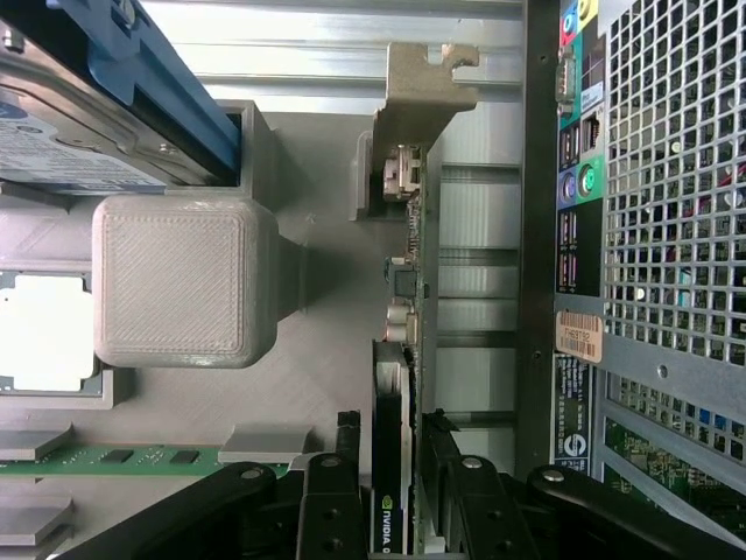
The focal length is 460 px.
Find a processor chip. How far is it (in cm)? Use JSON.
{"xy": [41, 330], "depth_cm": 19.5}
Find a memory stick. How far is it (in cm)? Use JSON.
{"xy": [115, 456], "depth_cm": 19.9}
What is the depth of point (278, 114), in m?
0.214
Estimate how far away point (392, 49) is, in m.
0.094
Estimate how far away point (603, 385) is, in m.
0.202
